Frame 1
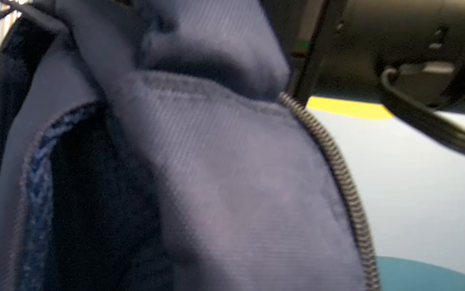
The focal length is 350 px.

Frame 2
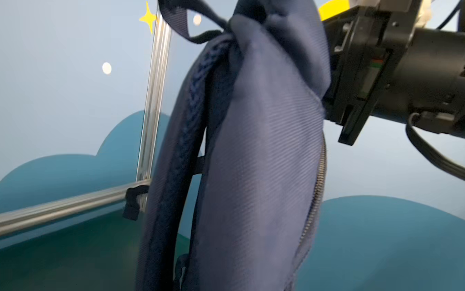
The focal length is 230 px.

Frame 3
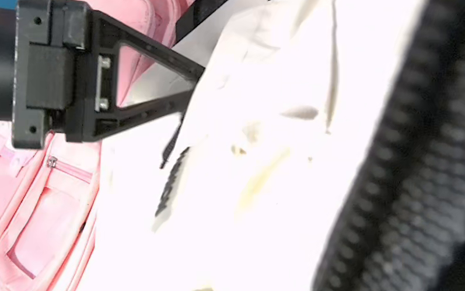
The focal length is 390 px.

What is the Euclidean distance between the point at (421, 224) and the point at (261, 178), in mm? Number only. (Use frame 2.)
596
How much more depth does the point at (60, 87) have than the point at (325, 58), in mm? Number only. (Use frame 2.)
404
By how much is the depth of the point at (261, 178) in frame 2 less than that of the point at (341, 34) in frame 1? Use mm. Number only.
85
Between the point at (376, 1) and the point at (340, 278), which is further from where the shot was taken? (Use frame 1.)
point at (376, 1)
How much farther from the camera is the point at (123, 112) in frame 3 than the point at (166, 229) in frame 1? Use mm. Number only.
133
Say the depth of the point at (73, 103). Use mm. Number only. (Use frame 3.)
191
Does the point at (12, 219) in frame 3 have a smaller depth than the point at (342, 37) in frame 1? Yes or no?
no
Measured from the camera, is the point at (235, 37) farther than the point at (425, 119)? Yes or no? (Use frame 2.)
no
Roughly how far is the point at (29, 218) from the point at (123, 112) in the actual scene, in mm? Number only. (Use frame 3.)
296
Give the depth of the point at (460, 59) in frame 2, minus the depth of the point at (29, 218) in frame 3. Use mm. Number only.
-292
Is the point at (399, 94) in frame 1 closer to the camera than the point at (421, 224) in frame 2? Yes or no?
yes
